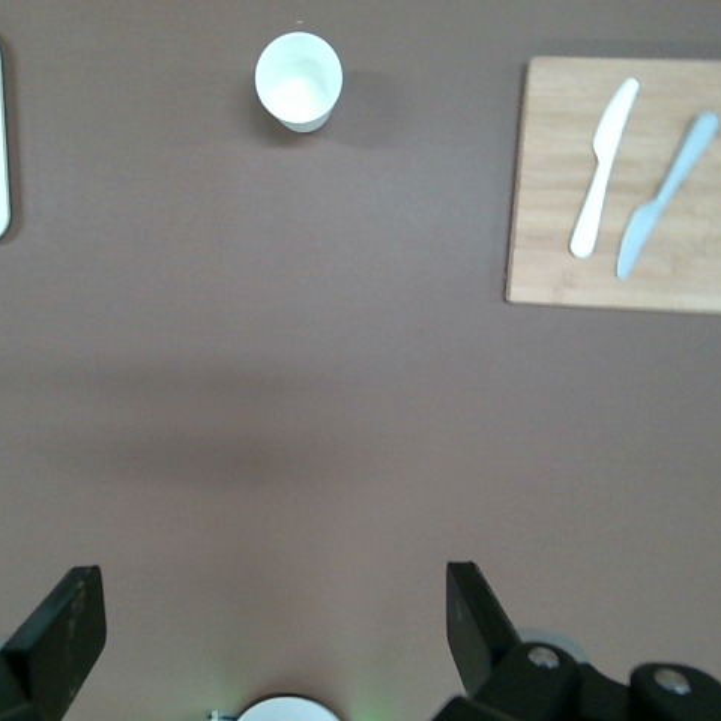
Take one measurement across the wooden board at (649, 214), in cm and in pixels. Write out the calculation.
Real span ~ 24.2 cm
Edges: (647, 309), (654, 61)
Apparent span = sqrt((654 - 647)**2 + (309 - 61)**2) = 248 px
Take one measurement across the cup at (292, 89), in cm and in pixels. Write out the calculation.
Real span ~ 8.2 cm
Edges: (278, 119), (319, 37)
Apparent span = sqrt((319 - 278)**2 + (119 - 37)**2) = 92 px
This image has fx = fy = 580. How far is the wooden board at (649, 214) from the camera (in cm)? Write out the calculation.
Distance from the camera = focal length * real span / apparent span = 580 * 24.2 / 248 = 56.6 cm
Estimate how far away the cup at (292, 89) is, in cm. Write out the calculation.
Distance from the camera = focal length * real span / apparent span = 580 * 8.2 / 92 = 51.7 cm
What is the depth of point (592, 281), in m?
0.597
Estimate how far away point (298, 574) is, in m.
0.668
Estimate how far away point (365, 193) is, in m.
0.601
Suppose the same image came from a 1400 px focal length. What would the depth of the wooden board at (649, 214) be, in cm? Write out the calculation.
Distance from the camera = focal length * real span / apparent span = 1400 * 24.2 / 248 = 136.6 cm
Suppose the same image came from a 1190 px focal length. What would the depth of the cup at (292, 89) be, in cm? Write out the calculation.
Distance from the camera = focal length * real span / apparent span = 1190 * 8.2 / 92 = 106.1 cm
